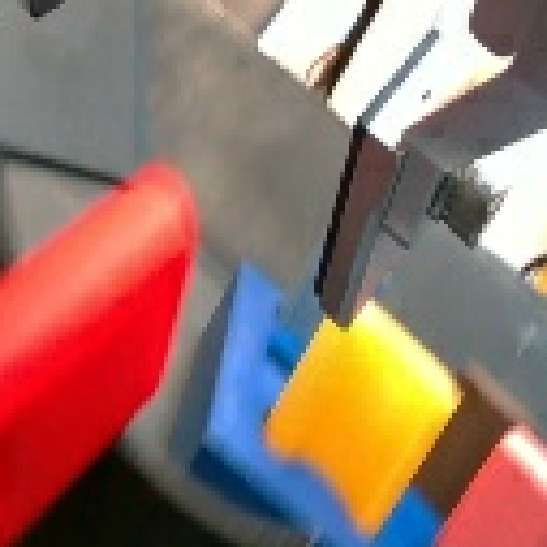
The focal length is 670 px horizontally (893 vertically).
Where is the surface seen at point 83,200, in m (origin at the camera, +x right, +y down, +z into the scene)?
(-0.141, -0.041, 0.487)

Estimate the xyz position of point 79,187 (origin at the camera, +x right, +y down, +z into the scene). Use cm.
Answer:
(-14.9, -5.0, 50.3)

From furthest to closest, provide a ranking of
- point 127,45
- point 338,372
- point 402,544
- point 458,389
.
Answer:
point 127,45
point 458,389
point 402,544
point 338,372

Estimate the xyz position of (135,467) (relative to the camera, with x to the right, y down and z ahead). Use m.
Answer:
(-0.035, 0.037, 0.170)

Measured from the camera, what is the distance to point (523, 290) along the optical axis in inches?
22.55

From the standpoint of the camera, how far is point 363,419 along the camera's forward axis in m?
0.265

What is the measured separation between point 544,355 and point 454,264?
83 millimetres

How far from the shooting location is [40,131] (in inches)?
18.79

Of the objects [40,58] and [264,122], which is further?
[264,122]

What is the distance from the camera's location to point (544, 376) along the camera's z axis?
55.9cm

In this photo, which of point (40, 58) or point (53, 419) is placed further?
point (40, 58)

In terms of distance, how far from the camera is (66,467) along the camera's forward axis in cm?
15.1

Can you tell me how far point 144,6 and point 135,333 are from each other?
56.8cm

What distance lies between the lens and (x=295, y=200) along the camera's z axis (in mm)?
611

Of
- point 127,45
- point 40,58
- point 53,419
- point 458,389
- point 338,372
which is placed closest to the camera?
point 53,419

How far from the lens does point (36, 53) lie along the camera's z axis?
483mm

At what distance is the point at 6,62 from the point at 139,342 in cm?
35.6

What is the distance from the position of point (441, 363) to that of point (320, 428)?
0.327 metres

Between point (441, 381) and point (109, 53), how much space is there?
42.8 cm

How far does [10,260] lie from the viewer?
184mm

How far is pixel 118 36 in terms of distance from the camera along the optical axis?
0.609 metres

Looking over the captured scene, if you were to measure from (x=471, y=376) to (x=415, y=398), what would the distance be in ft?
0.302
